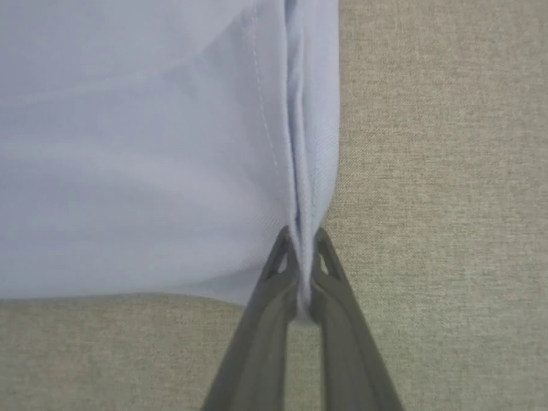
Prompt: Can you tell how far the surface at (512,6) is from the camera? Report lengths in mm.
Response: 140

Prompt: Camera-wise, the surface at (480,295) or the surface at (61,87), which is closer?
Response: surface at (480,295)

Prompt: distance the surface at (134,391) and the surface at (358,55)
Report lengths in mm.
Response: 183

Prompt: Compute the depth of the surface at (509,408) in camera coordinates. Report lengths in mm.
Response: 118

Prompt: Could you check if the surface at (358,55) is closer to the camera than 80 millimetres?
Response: no

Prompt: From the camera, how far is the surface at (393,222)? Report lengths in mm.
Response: 127

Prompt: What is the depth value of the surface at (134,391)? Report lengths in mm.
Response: 132

